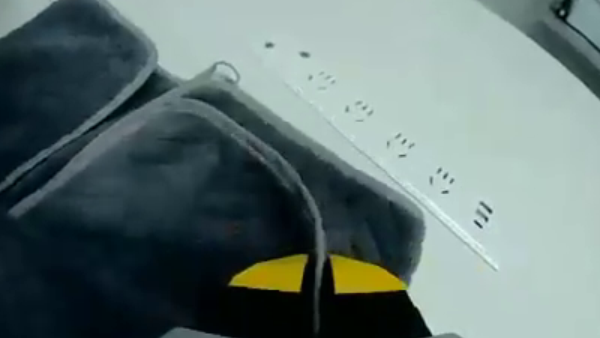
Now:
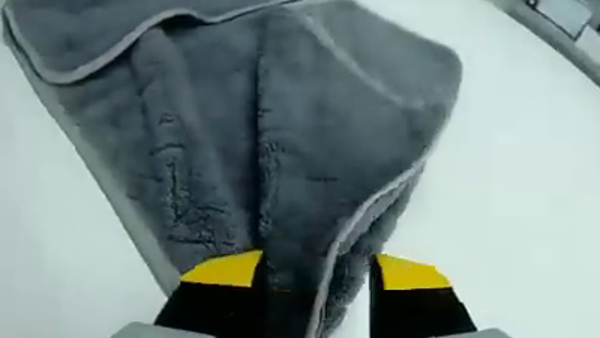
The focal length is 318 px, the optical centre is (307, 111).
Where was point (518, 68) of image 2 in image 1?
[558, 187]
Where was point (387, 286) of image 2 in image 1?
on the gripper
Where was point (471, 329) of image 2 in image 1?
on the gripper
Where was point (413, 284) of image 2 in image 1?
on the gripper
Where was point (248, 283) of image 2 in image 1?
on the gripper
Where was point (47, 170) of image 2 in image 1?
out of view
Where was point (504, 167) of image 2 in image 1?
out of view
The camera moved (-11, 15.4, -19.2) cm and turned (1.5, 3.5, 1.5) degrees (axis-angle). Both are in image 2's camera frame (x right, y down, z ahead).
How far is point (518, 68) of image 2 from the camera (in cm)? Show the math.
Same point in image 1: (558, 187)
Lens distortion: too large to triangulate
Depth by eye: about 45.7 cm
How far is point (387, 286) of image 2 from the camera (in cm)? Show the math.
Same point in image 1: it moves with the camera, so can't triangulate
Depth by eye: about 8.5 cm
